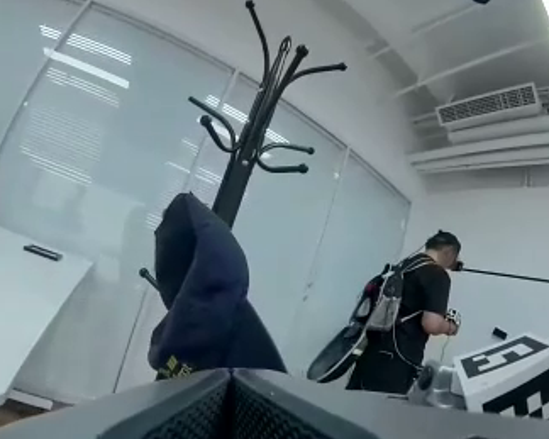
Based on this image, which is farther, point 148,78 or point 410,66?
point 410,66

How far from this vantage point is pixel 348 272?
2043mm

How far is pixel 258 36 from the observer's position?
5.317 ft

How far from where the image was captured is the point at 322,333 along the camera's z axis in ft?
6.274

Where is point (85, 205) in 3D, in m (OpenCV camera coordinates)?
(-0.949, -0.088, 1.088)

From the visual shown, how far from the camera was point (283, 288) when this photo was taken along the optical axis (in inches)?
67.96

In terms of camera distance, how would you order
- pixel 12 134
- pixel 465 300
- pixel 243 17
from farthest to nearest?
pixel 465 300 → pixel 243 17 → pixel 12 134

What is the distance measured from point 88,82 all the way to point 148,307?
130.1cm

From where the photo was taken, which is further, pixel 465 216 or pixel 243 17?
pixel 465 216

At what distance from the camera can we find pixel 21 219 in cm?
89.8

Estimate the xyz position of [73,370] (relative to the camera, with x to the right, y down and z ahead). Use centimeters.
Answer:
(-107.4, 81.7, 98.6)

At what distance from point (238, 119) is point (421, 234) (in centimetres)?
204.0

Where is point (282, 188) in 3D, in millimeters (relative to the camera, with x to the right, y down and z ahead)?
(52, -205, 1730)

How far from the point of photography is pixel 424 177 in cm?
261.6

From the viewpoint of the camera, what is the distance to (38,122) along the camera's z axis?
0.951 meters

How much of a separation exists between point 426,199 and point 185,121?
2406 mm

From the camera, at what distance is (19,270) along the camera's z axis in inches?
19.69

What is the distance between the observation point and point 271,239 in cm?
168.4

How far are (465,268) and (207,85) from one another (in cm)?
246.0

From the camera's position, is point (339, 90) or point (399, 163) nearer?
point (339, 90)

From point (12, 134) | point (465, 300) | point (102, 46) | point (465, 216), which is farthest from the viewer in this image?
point (465, 216)

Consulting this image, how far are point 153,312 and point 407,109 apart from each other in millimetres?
2910

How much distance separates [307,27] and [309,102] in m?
0.679
